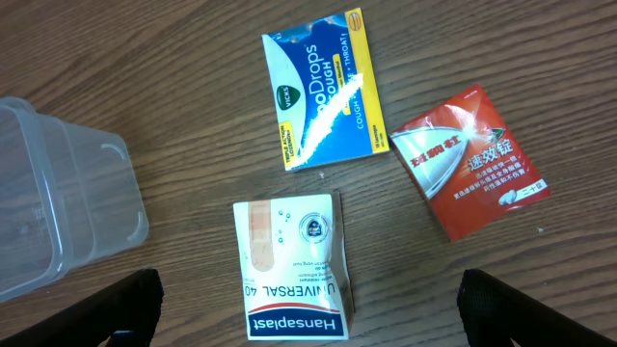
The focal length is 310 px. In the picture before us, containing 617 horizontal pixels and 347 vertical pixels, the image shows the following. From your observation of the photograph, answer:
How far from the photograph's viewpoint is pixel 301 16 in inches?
10.80

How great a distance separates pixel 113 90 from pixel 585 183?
0.420 metres

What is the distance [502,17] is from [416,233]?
180 millimetres

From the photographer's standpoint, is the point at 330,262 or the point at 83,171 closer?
the point at 330,262

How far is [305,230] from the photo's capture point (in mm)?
226

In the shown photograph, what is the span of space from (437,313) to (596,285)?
111 millimetres

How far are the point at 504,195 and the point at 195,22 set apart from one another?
0.300m

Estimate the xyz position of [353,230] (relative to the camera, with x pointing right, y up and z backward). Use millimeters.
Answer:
(40, -49, -260)

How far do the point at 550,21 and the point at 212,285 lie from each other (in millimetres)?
350

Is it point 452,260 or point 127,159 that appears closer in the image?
point 452,260

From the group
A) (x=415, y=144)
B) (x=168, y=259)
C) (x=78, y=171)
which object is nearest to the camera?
(x=415, y=144)

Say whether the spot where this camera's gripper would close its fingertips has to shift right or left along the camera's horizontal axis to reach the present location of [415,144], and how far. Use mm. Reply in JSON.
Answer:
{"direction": "right", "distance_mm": 77}

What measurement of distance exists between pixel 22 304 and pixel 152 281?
1.214ft

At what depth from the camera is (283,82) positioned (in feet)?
0.800

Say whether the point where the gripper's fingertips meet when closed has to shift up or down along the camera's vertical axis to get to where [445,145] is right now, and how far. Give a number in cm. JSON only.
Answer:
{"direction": "up", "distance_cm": 5.4}

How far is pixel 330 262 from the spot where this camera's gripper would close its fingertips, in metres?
0.132

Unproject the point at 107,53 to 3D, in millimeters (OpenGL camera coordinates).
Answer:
(-204, 122, -318)

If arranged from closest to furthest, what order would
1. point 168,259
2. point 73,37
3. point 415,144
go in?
point 415,144 → point 168,259 → point 73,37

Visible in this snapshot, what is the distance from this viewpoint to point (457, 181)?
8.40 inches

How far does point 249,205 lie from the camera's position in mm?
241

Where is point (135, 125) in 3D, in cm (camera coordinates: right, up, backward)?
(-16.9, 4.6, -30.9)

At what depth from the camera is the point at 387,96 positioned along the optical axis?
10.11 inches

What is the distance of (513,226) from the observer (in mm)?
234

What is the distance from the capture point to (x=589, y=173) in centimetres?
22.4

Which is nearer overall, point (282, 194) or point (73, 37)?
point (282, 194)

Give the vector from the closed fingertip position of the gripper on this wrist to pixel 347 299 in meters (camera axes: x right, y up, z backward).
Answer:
(0.032, -0.063, -0.145)

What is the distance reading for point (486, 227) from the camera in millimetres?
238
